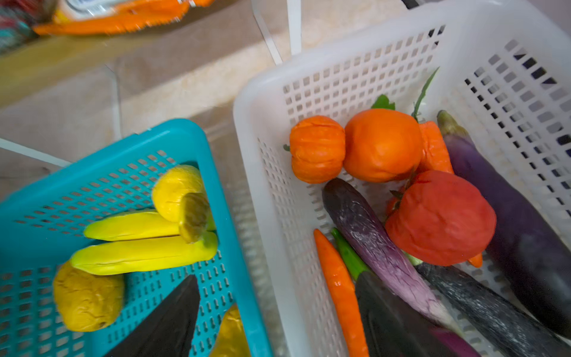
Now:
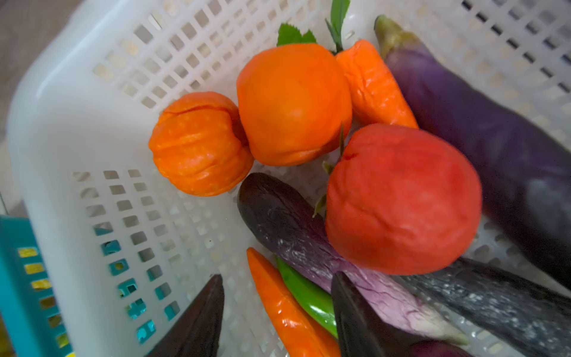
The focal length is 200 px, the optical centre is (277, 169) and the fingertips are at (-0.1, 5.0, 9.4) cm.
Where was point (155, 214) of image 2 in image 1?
[274, 177]
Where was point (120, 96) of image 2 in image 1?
[282, 103]
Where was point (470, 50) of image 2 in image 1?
[499, 150]
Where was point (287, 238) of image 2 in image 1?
[359, 223]
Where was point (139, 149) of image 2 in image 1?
[273, 136]
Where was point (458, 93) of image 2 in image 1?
[488, 173]
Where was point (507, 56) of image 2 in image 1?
[521, 161]
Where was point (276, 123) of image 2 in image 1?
[378, 151]
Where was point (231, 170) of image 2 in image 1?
[334, 169]
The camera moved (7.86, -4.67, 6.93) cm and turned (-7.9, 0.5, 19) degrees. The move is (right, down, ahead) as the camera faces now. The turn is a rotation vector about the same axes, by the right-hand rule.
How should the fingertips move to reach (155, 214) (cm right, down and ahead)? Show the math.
Match in image 1: (274, 177)
Lens distortion: small
With the camera's turn undone = (274, 177) rotated by (7.9, -0.5, -19) degrees = (270, 151)
Shift in x = 270 − 155 = 115 px
Pixels from centre = 270 − 277 = -7 px
Depth = (focal length × move right − pixels from centre × move ahead) ÷ shift = (200 × 7.86 − (-7) × 6.93) ÷ 115 = (1572 − (-48.51)) ÷ 115 = 1620.51 ÷ 115 = 14.1 cm
Right of the camera ≈ -8.5 cm
Down from the camera ≈ 3.0 cm
From the fingertips = (right, down, depth) − fingertips = (-8.5, 3.0, 14.1) − (-0.1, 5.0, 9.4) = (-8.4, -2.0, 4.7) cm
Would closing now pinch that exact spot? no
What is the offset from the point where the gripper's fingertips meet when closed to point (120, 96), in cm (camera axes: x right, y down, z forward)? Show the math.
Match in image 1: (282, 103)
Lens distortion: small
With the camera's turn undone = (282, 103) rotated by (7.9, -0.5, -19) degrees = (253, 74)
Shift in x = 253 − 120 = 133 px
Pixels from centre = 253 − 277 = -24 px
Depth = (focal length × move right − pixels from centre × move ahead) ÷ shift = (200 × 7.86 − (-24) × 6.93) ÷ 133 = (1572 − (-166.32)) ÷ 133 = 1738.32 ÷ 133 = 13.1 cm
Right of the camera ≈ -10.3 cm
Down from the camera ≈ -4.4 cm
From the fingertips = (right, down, depth) − fingertips = (-10.3, -4.4, 13.1) − (-0.1, 5.0, 9.4) = (-10.2, -9.4, 3.7) cm
Would closing now pinch that exact spot? no
